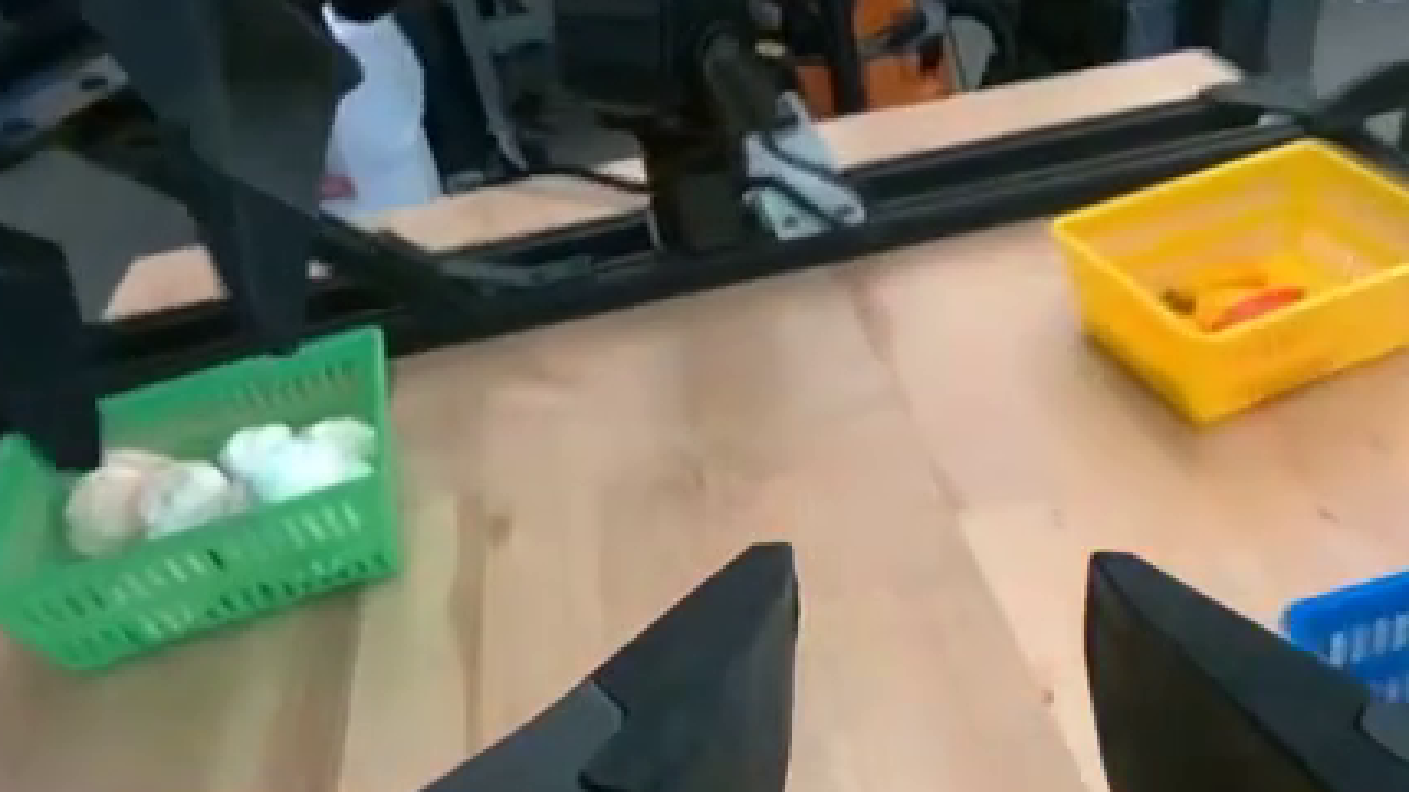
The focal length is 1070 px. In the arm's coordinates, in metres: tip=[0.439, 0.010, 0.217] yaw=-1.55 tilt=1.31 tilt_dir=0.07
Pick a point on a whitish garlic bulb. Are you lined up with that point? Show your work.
Whitish garlic bulb: pixel (192, 497)
Where the gripper would land, going straight down: below the image
Error right in the image ≈ -0.292 m
Error up in the image ≈ 0.231 m
Image right, in the arm's axes = (cos(yaw), sin(yaw)) = (cos(-1.55), sin(-1.55)) = (0.021, -1.000)
Image up, in the arm's axes = (-sin(yaw), cos(yaw)) = (1.000, 0.021)
Move = error right × image right + error up × image up = -0.292 × (0.021, -1.000) + 0.231 × (1.000, 0.021) = (0.225, 0.297) m
New position = tip + move = (0.439, 0.010) + (0.225, 0.297) = (0.664, 0.307) m
Distance to move = √(0.225² + 0.297²) = 0.373 m
Lined up (within 0.02 m)? 0.373 ≥ 0.02, so no
